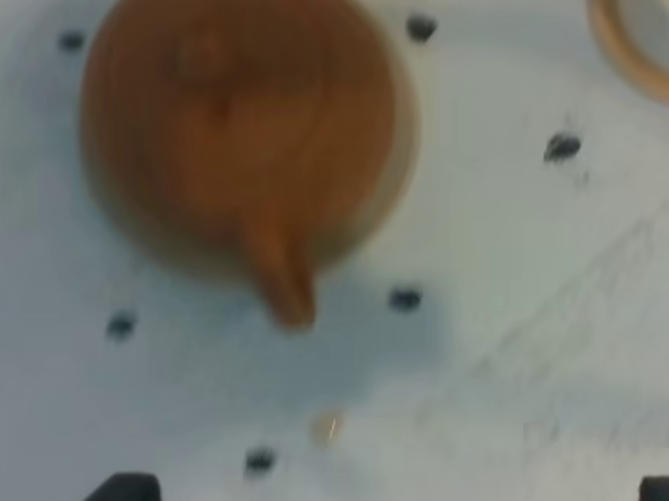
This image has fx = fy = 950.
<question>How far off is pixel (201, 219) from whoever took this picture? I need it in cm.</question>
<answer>24.9 centimeters.</answer>
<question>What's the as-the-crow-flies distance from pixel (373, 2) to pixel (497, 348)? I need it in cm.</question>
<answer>11.9 centimeters.</answer>
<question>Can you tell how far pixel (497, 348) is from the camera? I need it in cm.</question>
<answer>29.7 centimeters.</answer>
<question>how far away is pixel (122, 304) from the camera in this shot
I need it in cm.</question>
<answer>30.6 centimeters.</answer>
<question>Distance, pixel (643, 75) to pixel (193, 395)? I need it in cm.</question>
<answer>17.4 centimeters.</answer>
